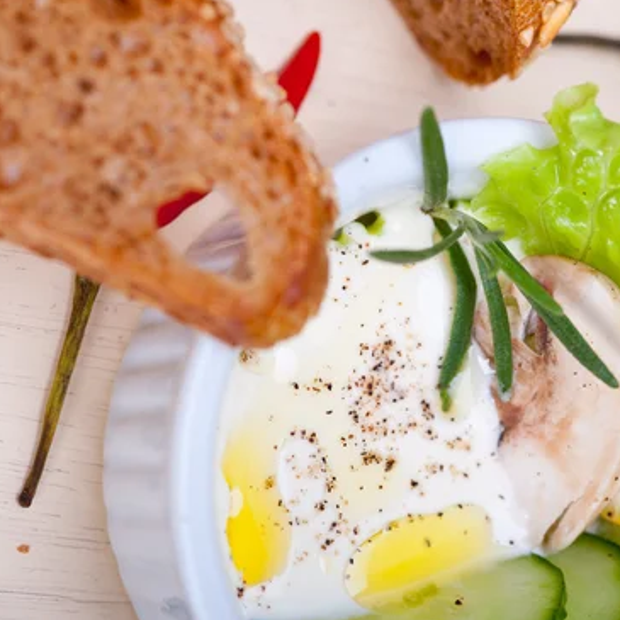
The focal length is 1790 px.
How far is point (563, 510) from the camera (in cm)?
28.2
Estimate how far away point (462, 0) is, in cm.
30.4
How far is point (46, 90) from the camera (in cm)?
23.4
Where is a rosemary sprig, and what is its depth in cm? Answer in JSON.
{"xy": [488, 274], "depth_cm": 27.5}
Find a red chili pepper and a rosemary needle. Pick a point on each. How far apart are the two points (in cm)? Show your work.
Red chili pepper: pixel (90, 291), depth ≈ 28.4 cm
Rosemary needle: pixel (459, 316), depth ≈ 27.5 cm
Gap across the image ≈ 5.9 cm
Depth gap = 28.4 − 27.5 = 0.9 cm
Total distance = √(gap across the image² + depth gap²) = √(5.9² + 0.9²) = 6.0 cm
